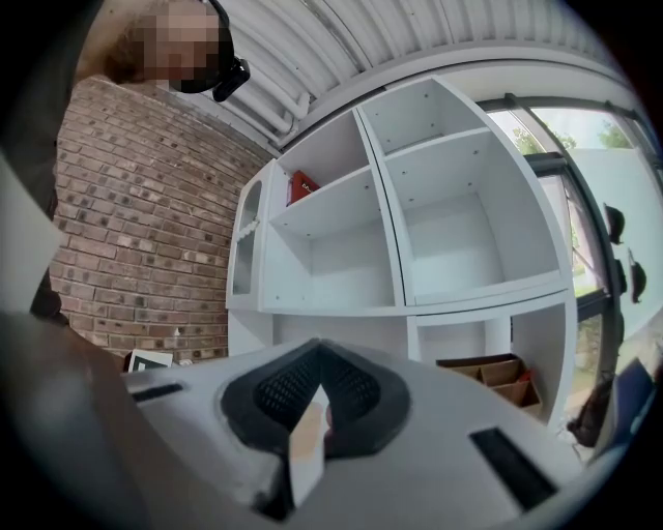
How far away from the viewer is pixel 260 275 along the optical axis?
47.8cm

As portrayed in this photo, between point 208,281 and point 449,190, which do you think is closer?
point 449,190

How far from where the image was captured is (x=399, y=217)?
26.8 centimetres

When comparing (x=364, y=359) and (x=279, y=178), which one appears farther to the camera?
(x=279, y=178)

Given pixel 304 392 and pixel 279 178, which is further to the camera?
pixel 279 178

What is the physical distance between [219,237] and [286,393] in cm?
90.0

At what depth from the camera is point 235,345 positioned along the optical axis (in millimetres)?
597

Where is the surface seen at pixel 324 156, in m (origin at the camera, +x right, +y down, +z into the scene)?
(0.001, -0.458, 0.596)

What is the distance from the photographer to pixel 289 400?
71mm

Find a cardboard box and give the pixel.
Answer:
[492, 374]

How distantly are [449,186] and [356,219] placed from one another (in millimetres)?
316

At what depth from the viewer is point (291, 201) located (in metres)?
0.607

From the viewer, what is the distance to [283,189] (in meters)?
0.626

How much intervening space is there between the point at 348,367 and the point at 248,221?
73.5 cm

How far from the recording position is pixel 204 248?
677mm

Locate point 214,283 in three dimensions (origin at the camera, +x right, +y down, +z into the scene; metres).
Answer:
(-0.555, 0.100, 0.698)

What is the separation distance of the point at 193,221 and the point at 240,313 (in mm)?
523

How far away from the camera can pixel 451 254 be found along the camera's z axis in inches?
15.06
